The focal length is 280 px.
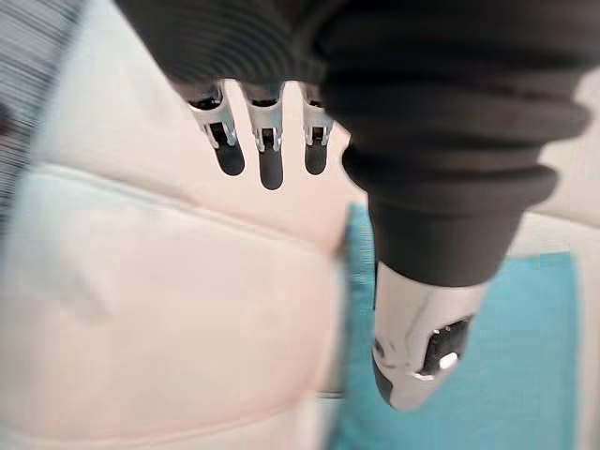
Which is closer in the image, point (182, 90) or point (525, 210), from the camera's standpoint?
point (525, 210)

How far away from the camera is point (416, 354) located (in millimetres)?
63

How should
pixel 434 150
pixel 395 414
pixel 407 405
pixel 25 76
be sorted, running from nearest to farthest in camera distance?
pixel 434 150, pixel 407 405, pixel 25 76, pixel 395 414

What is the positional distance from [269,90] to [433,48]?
0.071 metres

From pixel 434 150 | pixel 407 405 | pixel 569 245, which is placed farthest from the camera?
pixel 569 245

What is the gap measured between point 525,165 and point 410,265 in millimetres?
27

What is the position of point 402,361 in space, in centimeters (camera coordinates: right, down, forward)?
(2.2, 3.0, 6.5)

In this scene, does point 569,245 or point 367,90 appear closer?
point 367,90

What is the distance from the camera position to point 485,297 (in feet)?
1.386

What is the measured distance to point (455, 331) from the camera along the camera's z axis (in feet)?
0.200

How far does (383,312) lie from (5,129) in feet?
0.904

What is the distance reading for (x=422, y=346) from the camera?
0.062 m

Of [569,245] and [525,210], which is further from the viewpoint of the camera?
[569,245]

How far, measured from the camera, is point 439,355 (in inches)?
2.47

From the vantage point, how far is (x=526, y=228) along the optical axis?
1.803ft

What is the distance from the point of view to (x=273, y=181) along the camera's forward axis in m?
0.179

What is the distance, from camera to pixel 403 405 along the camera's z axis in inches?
2.95

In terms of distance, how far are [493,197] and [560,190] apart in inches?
26.78

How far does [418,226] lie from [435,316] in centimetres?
1.9

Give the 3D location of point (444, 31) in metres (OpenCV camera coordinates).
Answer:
(0.021, -0.031, 0.044)

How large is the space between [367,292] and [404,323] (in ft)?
1.133

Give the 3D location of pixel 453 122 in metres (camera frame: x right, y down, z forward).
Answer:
(0.025, -0.018, 0.048)

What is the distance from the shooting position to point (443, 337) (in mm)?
61
